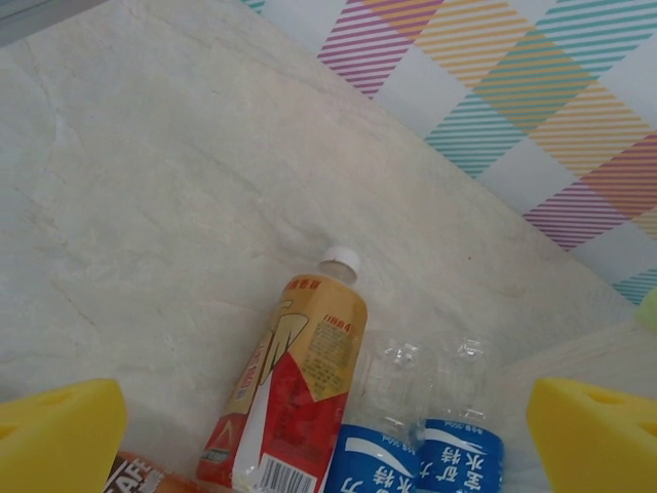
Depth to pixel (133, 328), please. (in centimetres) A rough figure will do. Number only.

26

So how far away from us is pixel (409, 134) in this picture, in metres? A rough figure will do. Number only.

0.51

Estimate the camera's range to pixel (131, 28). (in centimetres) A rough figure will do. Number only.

38

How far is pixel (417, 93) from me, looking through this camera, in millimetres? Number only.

494

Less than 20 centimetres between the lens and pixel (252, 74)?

No.

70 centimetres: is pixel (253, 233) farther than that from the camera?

No.

